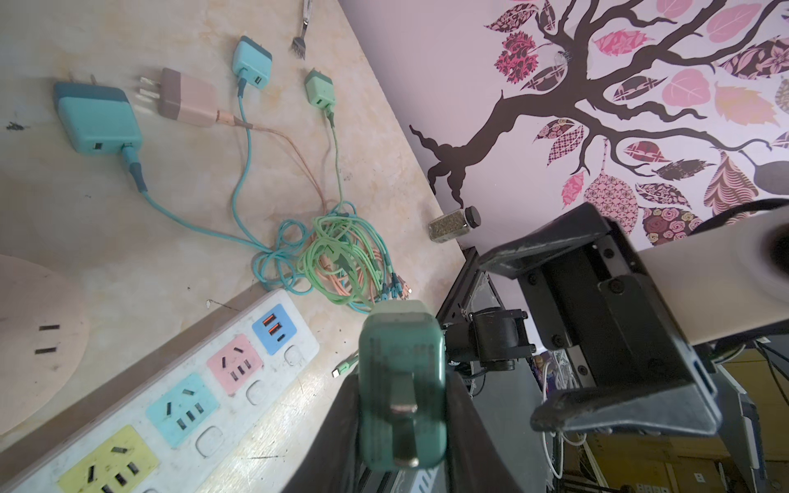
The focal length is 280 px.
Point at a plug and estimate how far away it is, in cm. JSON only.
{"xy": [250, 57], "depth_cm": 35.7}
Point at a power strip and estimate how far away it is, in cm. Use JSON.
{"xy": [160, 440], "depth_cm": 19.0}
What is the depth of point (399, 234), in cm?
53.0
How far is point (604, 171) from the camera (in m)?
0.575
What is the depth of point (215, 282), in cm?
27.1
